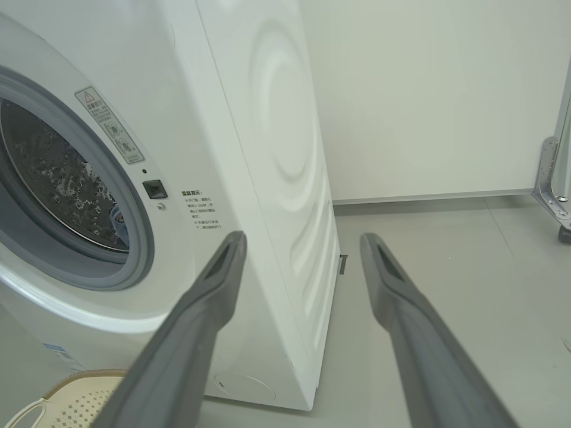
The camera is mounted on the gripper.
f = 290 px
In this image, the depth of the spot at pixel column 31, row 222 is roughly 0.471 meters.
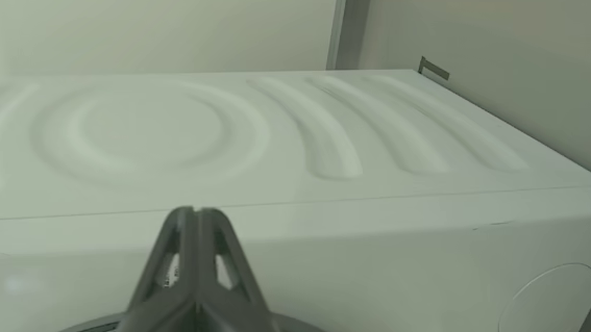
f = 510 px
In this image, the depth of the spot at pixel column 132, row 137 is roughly 0.524 meters.
